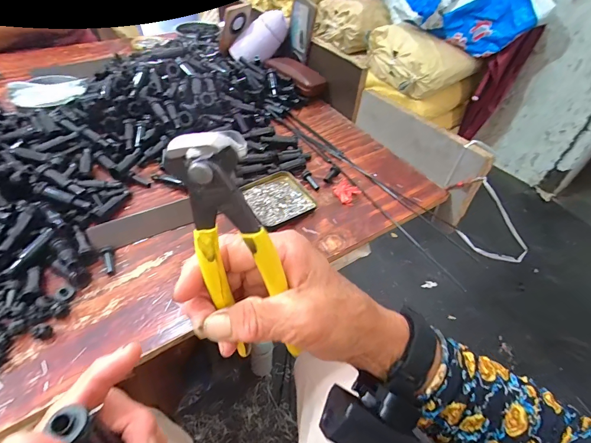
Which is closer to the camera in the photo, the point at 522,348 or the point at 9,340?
the point at 9,340

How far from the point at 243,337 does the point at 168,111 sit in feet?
1.645

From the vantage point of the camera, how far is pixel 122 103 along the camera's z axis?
0.598m

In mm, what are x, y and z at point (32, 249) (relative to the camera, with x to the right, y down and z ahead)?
(-307, 33, 400)

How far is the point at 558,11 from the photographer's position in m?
1.187

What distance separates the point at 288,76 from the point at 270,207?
342 millimetres

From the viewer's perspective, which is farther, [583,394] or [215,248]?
[583,394]

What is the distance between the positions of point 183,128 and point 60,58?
0.510 m

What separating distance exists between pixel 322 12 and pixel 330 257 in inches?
63.28

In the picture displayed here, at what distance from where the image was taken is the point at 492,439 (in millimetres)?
242

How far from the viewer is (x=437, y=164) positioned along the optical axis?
56.6 centimetres

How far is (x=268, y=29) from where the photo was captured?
0.715 metres

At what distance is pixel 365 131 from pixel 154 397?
2.875 feet

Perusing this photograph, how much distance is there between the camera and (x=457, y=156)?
526 millimetres

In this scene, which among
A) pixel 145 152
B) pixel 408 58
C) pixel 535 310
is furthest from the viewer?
pixel 408 58

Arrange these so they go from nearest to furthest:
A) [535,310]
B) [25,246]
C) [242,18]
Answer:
[25,246]
[242,18]
[535,310]

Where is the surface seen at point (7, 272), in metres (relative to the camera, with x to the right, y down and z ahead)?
(-0.320, 0.056, 0.382)

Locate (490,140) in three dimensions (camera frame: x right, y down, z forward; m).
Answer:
(0.918, -0.380, 1.589)

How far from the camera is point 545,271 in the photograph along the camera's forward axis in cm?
128.0

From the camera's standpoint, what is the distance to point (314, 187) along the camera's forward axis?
549mm

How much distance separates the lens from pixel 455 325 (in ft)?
3.889

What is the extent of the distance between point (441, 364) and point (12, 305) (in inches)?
16.70

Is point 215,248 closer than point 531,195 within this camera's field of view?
Yes
